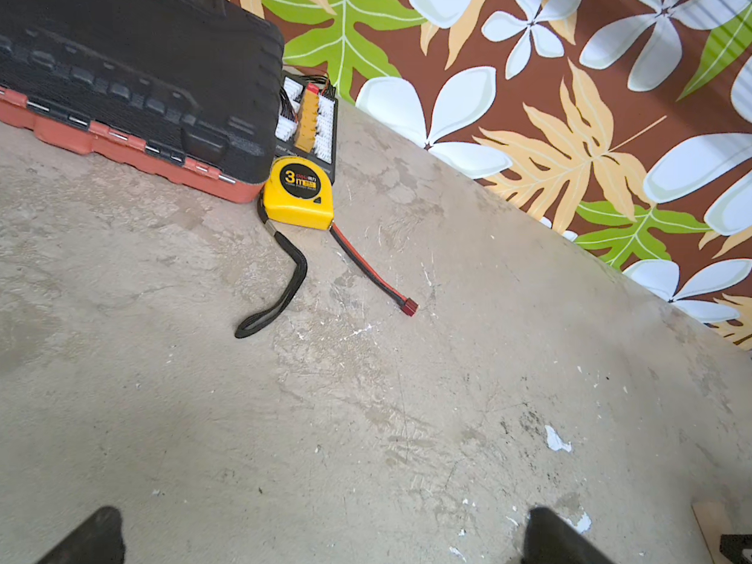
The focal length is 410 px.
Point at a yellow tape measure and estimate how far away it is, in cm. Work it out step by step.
Location: (295, 196)
Opposite edges: (295, 224), (306, 159)
Size in pixels = sqrt((306 - 295)^2 + (224 - 159)^2) = 66 px
Real size: about 5.7 cm
Distance from the camera = focal length * real size / size in pixels = 410 * 5.7 / 66 = 35.4 cm
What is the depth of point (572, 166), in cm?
55.6
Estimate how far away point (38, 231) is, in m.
0.239
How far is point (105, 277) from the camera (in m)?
0.244
